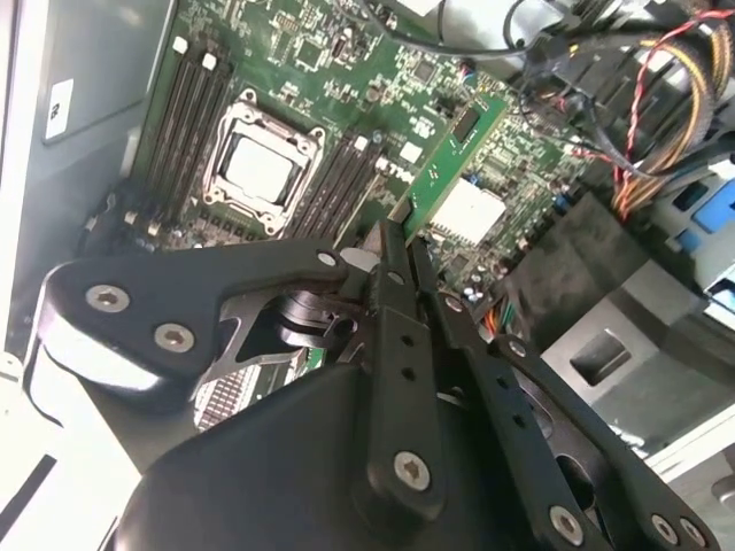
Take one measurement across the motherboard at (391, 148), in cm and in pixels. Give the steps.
Physical span ≈ 32.5 cm
Edge pixels: (150, 108), (574, 180)
Span in the image = √((574 − 150)² + (180 − 108)²) = 430 px
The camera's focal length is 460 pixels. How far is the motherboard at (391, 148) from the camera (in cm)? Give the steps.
Depth = focal length × physical span / span in the image = 460 × 32.5 / 430 = 34.8 cm
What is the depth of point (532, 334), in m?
0.309
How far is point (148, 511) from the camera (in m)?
0.053
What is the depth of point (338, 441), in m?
0.074
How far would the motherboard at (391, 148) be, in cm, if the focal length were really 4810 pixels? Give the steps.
Depth = focal length × physical span / span in the image = 4810 × 32.5 / 430 = 363.5 cm
